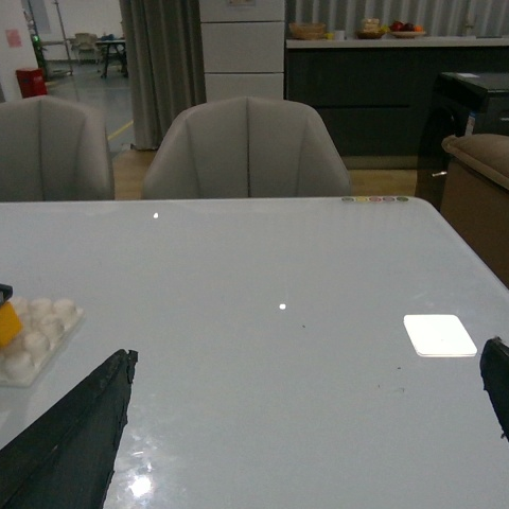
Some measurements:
lateral delta fingertips to the yellow block at (5, 326)
I need it in millimeters. Count right as positive.
Answer:
-275
tcp to the yellow block at (5, 326) along the approach axis, how far
I need it in millimeters.
Answer:
274
